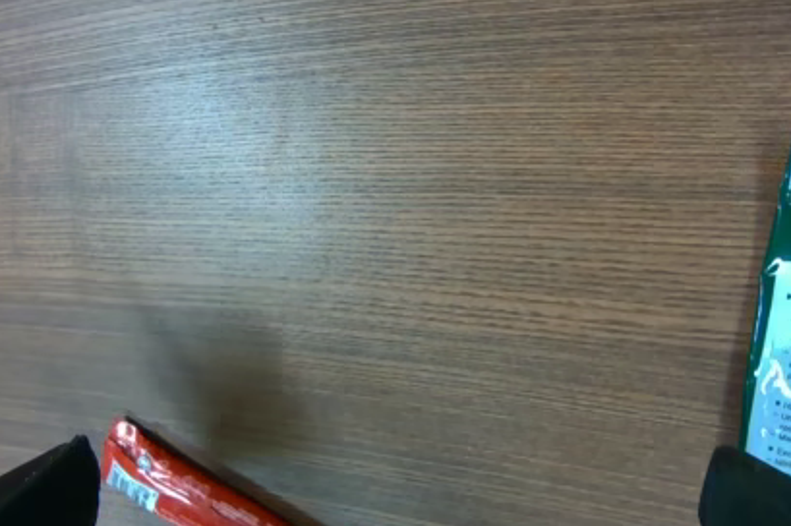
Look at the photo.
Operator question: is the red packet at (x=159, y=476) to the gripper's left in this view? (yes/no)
Yes

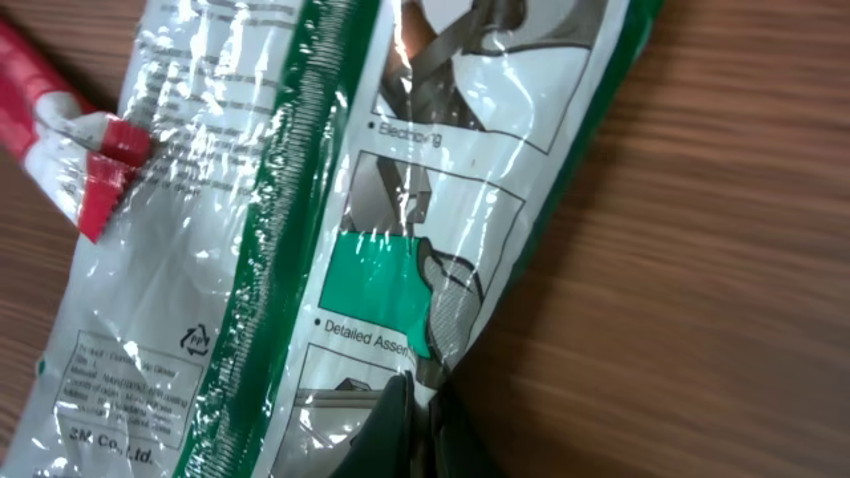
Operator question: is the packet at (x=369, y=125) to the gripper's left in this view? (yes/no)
Yes

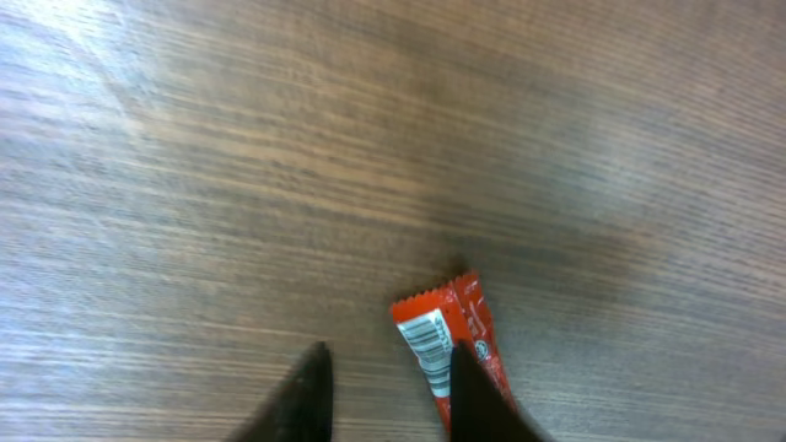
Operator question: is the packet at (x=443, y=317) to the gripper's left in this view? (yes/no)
No

